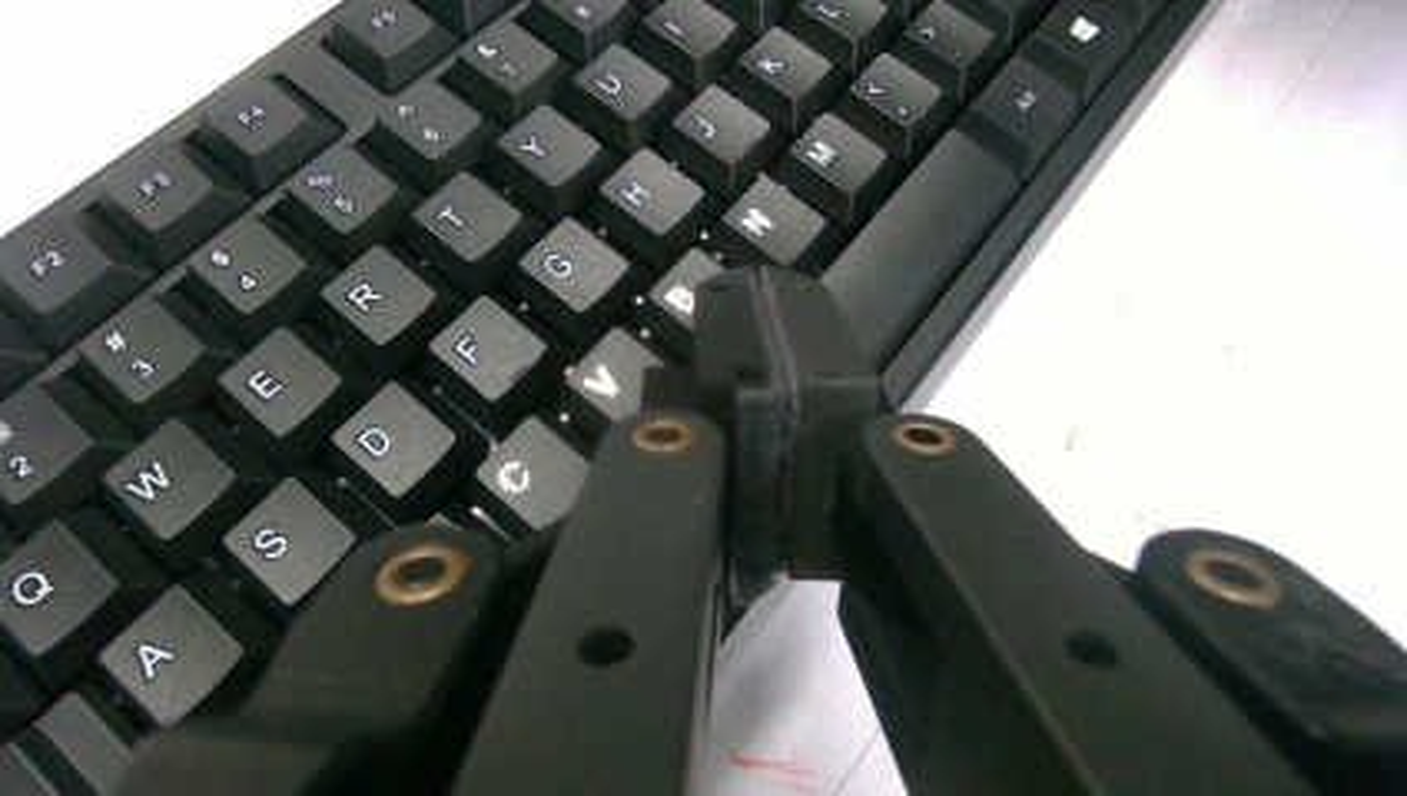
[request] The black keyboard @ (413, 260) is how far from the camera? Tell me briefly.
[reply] Roughly 11.8cm from the viewpoint.
